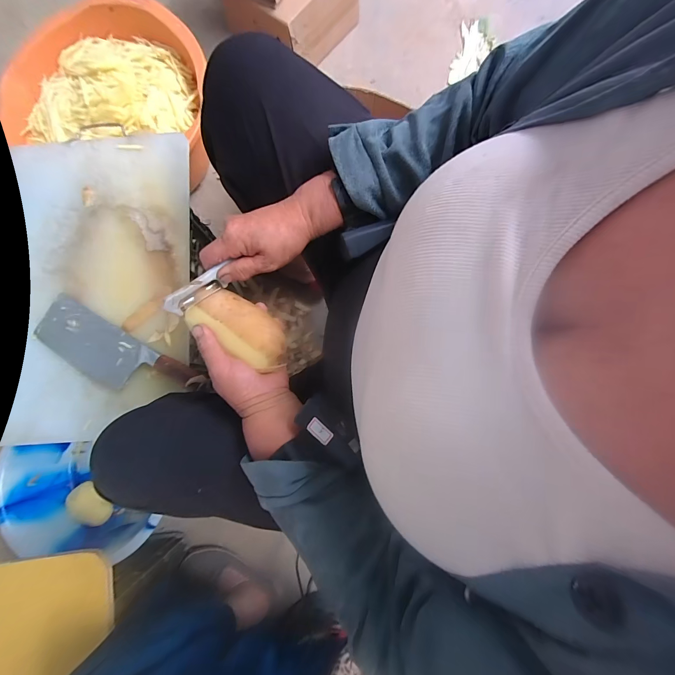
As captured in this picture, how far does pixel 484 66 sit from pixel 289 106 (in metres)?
0.196

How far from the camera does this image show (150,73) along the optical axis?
0.736m

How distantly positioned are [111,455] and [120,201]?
487 mm

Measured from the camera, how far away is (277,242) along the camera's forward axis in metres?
0.332

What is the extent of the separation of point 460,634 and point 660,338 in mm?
176

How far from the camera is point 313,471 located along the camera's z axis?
0.912ft

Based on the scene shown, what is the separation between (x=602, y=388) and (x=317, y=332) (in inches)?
26.85

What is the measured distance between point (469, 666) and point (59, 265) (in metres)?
0.773

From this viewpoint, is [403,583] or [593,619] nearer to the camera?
[593,619]

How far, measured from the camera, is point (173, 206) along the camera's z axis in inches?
22.90

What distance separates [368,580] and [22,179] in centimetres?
84.7

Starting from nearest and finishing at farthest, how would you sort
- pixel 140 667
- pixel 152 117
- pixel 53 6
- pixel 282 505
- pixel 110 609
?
pixel 282 505
pixel 140 667
pixel 110 609
pixel 152 117
pixel 53 6

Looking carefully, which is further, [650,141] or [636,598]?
[650,141]

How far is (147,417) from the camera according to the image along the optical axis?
35.9cm

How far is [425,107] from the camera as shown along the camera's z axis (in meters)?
0.304

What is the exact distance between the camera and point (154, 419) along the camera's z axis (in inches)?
14.04

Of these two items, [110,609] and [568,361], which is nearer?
[568,361]

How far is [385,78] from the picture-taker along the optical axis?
3.032 ft

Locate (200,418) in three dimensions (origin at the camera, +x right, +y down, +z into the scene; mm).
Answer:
(-157, 93, 361)

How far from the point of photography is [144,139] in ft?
1.959

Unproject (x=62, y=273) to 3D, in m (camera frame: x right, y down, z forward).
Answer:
(-0.502, -0.118, 0.576)

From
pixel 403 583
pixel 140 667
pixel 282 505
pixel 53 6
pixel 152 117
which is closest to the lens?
pixel 403 583

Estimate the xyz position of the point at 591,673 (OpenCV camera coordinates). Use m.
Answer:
(0.086, 0.114, 0.107)
